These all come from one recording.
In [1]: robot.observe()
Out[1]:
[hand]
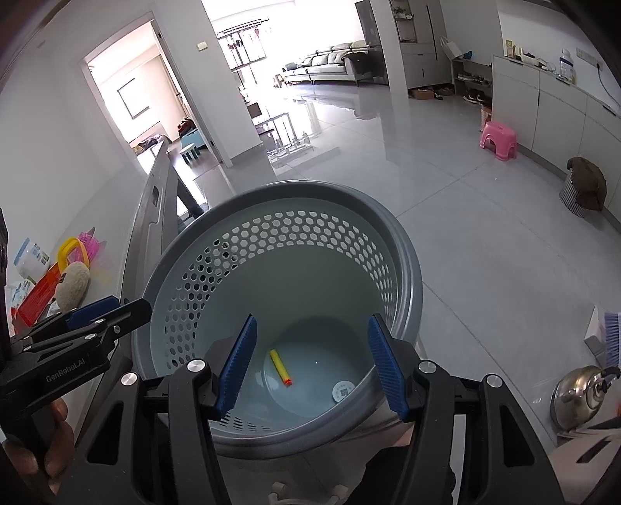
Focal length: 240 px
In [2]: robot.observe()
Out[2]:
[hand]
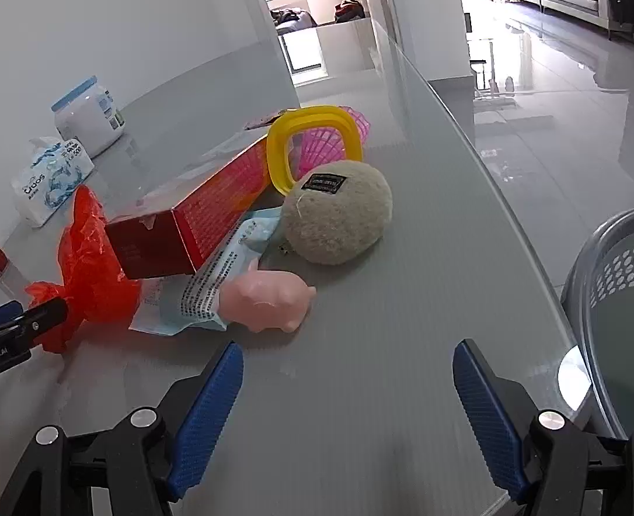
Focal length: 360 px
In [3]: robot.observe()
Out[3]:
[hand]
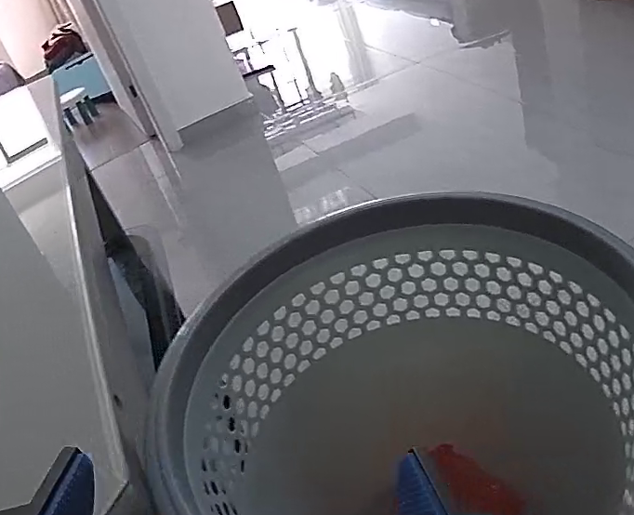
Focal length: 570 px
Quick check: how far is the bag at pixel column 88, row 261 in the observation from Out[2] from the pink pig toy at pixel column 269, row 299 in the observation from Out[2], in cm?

14 centimeters

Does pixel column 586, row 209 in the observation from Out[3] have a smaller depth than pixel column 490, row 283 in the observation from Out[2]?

no

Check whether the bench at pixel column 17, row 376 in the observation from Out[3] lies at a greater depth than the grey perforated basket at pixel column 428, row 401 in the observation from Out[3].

no

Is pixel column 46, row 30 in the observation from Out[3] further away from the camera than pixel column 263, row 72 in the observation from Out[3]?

yes

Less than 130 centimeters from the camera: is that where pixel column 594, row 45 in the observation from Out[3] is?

no

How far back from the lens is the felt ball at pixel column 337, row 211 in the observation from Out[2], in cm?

20 centimeters

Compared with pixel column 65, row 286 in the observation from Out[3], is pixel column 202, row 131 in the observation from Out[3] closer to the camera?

no

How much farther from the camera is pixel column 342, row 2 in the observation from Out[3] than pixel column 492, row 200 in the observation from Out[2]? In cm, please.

366 centimeters

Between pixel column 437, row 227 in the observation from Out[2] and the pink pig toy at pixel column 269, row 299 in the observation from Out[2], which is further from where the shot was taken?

pixel column 437, row 227 in the observation from Out[2]

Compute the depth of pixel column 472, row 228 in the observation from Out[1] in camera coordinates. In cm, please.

101 centimeters

